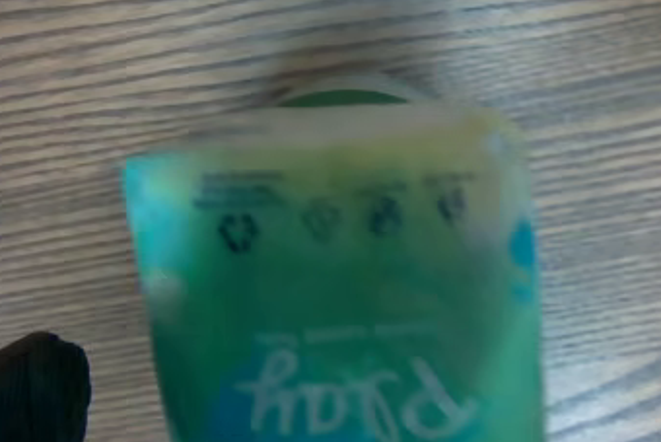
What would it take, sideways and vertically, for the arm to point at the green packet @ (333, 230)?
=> Roughly 6 millimeters to the left and 18 millimeters up.
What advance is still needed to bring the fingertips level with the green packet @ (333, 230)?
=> About 10 millimeters.
